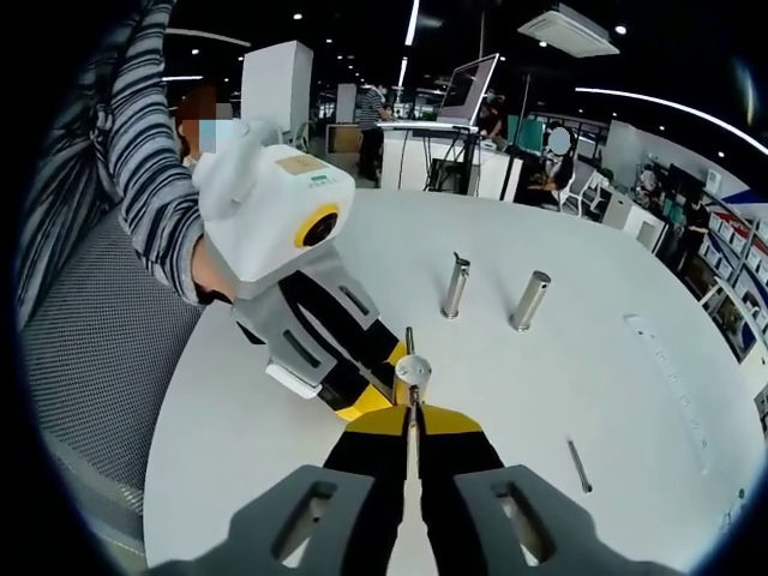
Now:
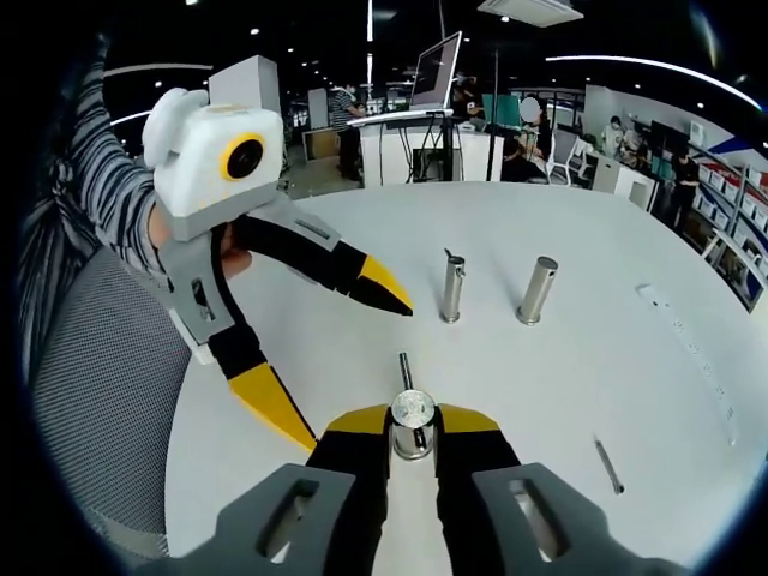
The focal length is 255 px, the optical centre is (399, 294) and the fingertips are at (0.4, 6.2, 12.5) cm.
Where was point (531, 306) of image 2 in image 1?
[522, 314]
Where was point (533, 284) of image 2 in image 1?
[526, 295]
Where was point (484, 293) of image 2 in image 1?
[481, 297]
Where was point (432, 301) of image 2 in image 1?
[435, 298]
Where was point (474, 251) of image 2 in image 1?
[479, 261]
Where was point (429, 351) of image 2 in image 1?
[428, 339]
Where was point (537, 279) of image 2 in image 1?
[530, 290]
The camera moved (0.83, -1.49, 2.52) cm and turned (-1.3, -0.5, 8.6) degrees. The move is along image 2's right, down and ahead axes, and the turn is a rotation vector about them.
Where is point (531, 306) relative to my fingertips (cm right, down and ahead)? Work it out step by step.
Match in image 1: (522, 314)
Lens distortion: small
Corrected for the turn = (522, 314) rotated by (1.3, 0.5, -8.6) degrees = (526, 289)
Shift in y = 289 - 306 = -17 px
Pixels from centre = 289 - 294 = -5 px
Depth = (focal length * move down - pixels from centre * move ahead) / shift = (255 * (-1.49) - (-5) * 2.52) / (-17) = (-379.95 - (-12.6)) / (-17) = -367.35 / (-17) = 21.6 cm
Right of the camera: about 12.3 cm
Down from the camera: about 1.1 cm
Offset = (right, down, depth) - fingertips = (12.3, 1.1, 21.6) - (0.4, 6.2, 12.5) = (11.9, -5.1, 9.1) cm
Between the fingers? no
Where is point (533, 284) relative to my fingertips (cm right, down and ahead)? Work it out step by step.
Match in image 1: (526, 295)
Lens distortion: too large to triangulate
Estimated depth: about 19.9 cm
Right of the camera: about 11.5 cm
Down from the camera: about -0.9 cm
Offset = (right, down, depth) - fingertips = (11.5, -0.9, 19.9) - (0.4, 6.2, 12.5) = (11.1, -7.1, 7.4) cm
Between the fingers? no
